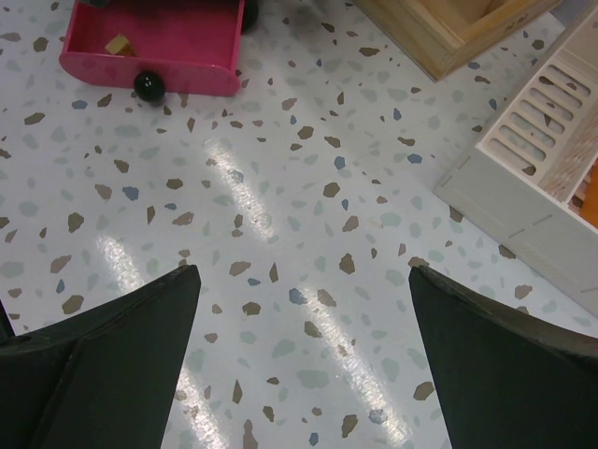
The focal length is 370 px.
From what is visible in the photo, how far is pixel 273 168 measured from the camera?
37.6 cm

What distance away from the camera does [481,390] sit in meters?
0.090

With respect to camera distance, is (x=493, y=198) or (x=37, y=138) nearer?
(x=493, y=198)

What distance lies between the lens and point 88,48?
1.285ft

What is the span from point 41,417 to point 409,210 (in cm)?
34.7

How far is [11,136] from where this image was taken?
368 millimetres

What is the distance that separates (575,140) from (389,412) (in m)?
0.344

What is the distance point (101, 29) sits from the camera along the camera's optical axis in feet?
1.332

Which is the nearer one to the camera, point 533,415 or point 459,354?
point 533,415

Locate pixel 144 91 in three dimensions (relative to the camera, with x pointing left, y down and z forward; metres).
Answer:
(0.160, -0.138, 0.361)

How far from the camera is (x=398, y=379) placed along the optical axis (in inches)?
12.54

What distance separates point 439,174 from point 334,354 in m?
0.214

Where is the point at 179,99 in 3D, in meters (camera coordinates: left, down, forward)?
(0.137, -0.141, 0.395)

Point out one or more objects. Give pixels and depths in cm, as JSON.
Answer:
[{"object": "pink drawer", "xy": [150, 48], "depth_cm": 40.6}]

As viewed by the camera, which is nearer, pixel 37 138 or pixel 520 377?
pixel 520 377

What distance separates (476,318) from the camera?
3.61 inches

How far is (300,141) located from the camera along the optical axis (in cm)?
38.9

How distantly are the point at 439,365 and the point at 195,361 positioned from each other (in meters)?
0.247
